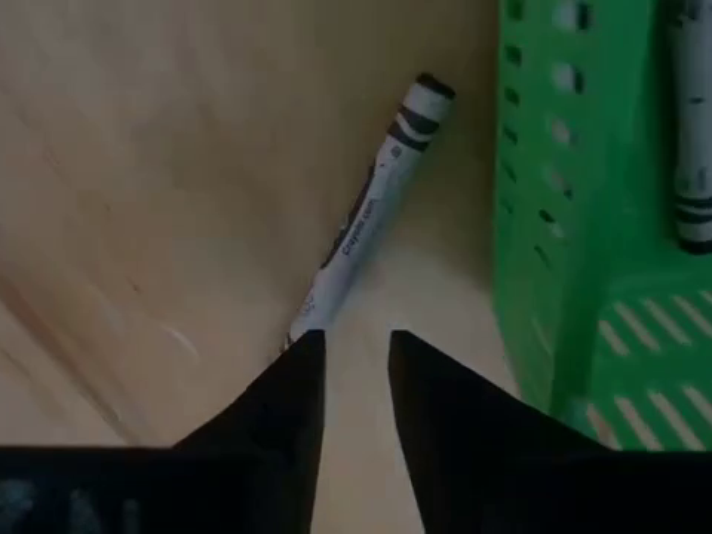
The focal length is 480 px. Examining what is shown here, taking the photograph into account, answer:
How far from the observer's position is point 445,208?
4.40 inches

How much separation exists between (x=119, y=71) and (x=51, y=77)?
0.044 feet

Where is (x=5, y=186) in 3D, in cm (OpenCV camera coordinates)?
(-7.5, -1.7, 9.6)

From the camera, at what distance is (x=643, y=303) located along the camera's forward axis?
0.11 metres

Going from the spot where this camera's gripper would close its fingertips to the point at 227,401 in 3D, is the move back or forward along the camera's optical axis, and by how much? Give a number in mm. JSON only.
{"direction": "forward", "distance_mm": 20}

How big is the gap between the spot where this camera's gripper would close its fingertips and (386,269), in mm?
22

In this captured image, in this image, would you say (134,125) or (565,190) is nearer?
(565,190)

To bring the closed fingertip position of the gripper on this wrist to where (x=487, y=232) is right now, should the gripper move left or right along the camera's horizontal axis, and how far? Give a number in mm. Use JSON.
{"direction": "right", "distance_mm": 30}

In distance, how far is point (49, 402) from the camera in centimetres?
12.2

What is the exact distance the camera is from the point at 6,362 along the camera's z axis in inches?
4.54

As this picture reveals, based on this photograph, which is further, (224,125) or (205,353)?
(205,353)

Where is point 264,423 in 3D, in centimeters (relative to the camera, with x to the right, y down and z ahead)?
(-1.2, 2.1, 6.2)

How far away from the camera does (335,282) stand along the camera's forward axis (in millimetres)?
117

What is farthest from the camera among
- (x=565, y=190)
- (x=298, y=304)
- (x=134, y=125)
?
(x=298, y=304)

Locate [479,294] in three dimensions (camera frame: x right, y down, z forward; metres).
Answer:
(0.031, 0.007, 0.124)

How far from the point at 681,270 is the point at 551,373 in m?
0.06

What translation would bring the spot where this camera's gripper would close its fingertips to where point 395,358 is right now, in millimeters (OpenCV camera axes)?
(7, -1, -8)

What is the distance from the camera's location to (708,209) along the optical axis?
0.339 feet

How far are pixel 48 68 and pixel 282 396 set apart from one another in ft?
0.25

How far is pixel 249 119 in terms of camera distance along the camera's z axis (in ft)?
0.32

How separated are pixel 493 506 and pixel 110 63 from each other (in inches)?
3.87

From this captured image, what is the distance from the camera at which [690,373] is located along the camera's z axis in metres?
0.10

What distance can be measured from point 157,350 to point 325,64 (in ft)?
0.26

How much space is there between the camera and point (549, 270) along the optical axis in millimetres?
81

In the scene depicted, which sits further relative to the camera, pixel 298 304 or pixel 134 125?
pixel 298 304

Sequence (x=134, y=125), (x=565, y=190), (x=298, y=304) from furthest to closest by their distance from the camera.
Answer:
1. (x=298, y=304)
2. (x=134, y=125)
3. (x=565, y=190)
